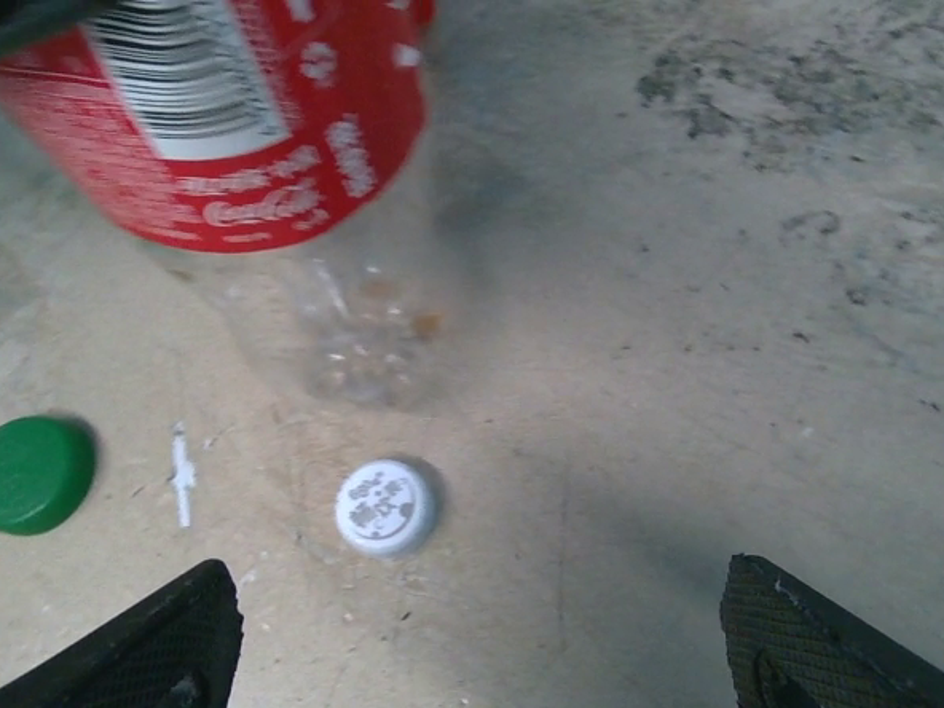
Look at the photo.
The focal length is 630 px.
If the robot picked up the red label at pixel 227,126 and carried it to the dark green round plastic cap at pixel 29,474, would that object end up farther from the camera or closer to it than where it started? Return JSON. -> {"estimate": "farther"}
Toward the red label at pixel 227,126: must the dark green round plastic cap at pixel 29,474 shift left or right in the frame? Return JSON. -> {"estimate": "right"}
Out of reach or not: with a 7 in straight-line reach from the fingertips, is the white cap at pixel 386,509 out of reach? Return JSON. -> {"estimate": false}
